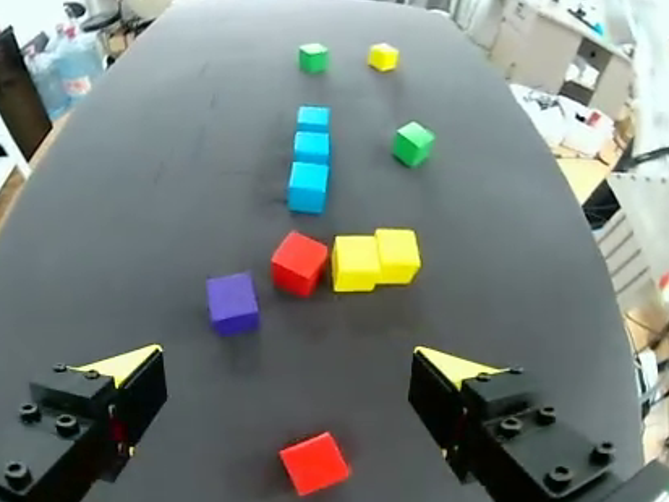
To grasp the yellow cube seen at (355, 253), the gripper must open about 3.2 cm.
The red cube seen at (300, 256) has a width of 3.5 cm.
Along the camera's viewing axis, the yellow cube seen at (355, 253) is 23.8 cm out.
